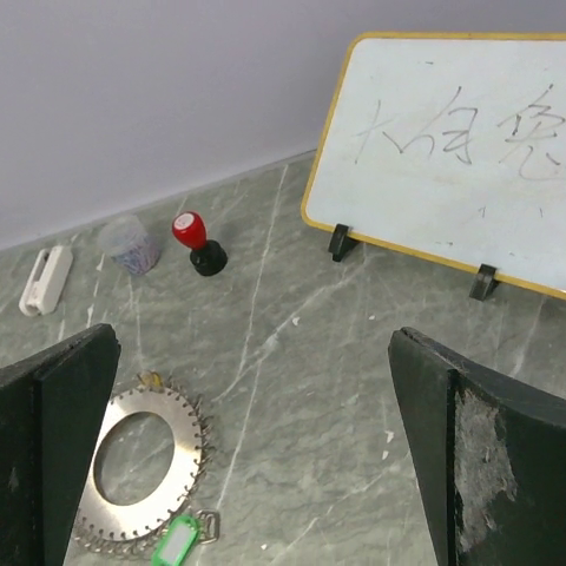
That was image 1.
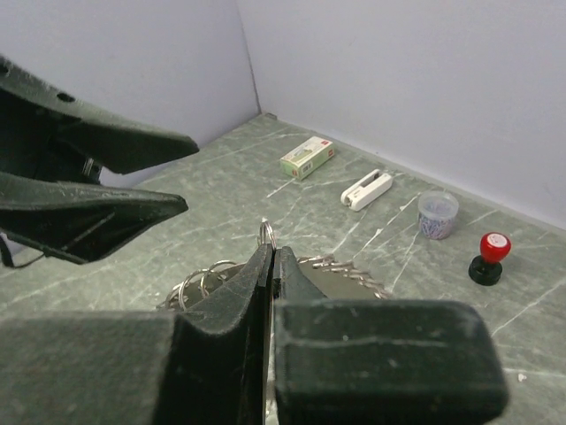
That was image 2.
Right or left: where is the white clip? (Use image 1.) Left.
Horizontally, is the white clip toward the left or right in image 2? Right.
